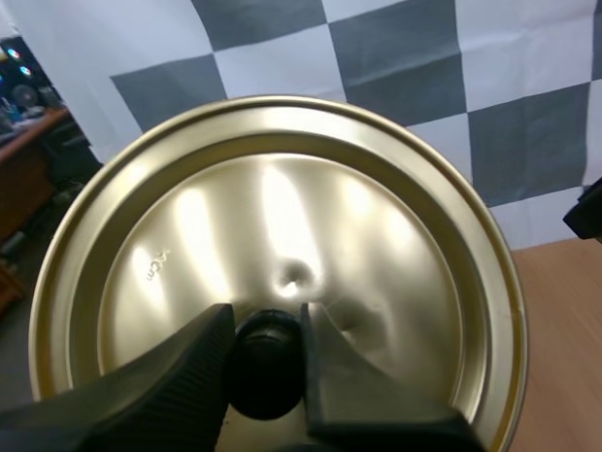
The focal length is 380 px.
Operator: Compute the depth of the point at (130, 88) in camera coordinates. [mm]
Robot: 531 mm.
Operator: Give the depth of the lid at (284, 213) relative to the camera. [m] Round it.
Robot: 0.15 m.
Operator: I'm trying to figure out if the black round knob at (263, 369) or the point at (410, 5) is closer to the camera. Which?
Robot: The black round knob at (263, 369).
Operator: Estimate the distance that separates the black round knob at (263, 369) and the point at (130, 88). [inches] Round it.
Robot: 21 in.
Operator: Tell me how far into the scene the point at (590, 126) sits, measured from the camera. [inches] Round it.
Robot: 20 in.
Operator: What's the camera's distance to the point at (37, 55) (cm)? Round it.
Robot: 51 cm.
